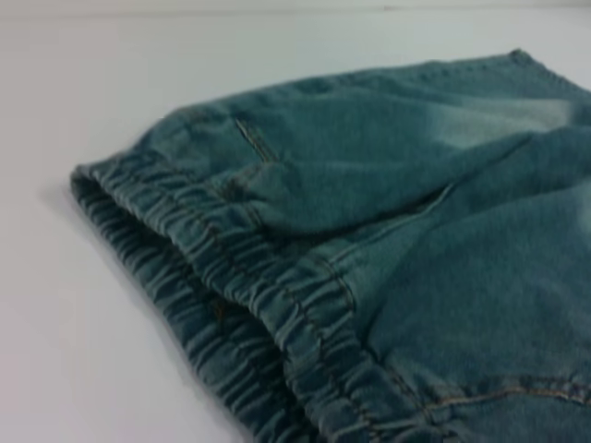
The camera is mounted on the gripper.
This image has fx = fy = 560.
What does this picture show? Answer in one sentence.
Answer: A blue denim garment with a gathered elastic waistband lies on a plain white surface.
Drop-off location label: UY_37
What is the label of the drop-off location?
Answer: UY_37
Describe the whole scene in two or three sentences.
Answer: A pair of blue jeans or a similar denim garment is laid on a smooth white surface, with its elastic waist toward the lower left. The fabric is wrinkled, with visible stitching and a faded patch toward the upper right. The picture is slightly blurry, and the garment runs out of view on the right.
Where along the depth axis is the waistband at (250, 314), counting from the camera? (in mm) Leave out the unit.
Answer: 247
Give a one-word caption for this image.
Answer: Denim
